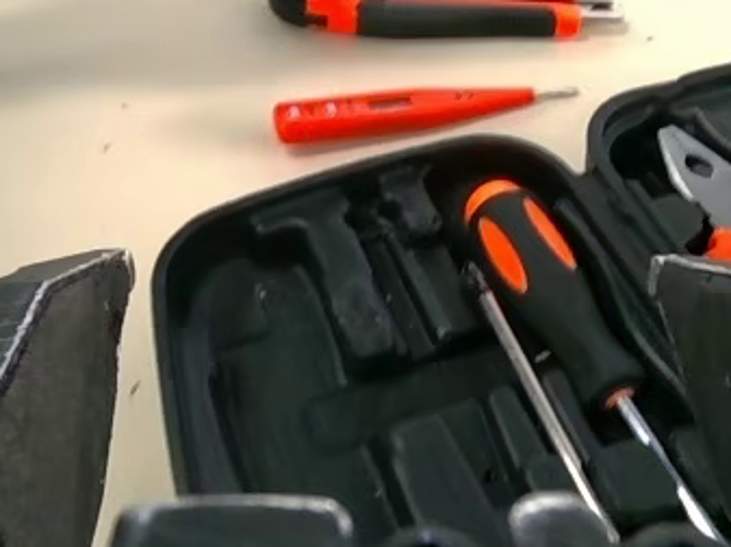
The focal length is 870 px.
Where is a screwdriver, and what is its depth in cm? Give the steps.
Pixel: (363, 116)
Edge pixels: (274, 124), (574, 95)
Span in pixels = √((574 − 274)² + (124 − 95)²) = 301 px
True span ≈ 12.3 cm
Depth = focal length × true span ÷ span in pixels = 870 × 12.3 ÷ 301 = 35.6 cm
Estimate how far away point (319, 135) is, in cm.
33.3
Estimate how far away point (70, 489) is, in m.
0.078
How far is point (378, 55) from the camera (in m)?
0.374
